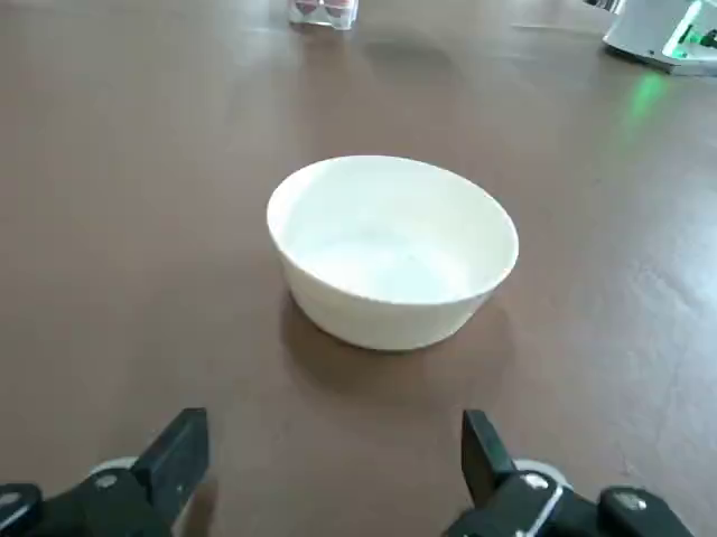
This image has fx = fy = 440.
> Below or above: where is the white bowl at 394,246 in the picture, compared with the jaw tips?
above
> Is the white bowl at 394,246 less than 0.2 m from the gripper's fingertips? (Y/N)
Y
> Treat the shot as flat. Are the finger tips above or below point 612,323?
below
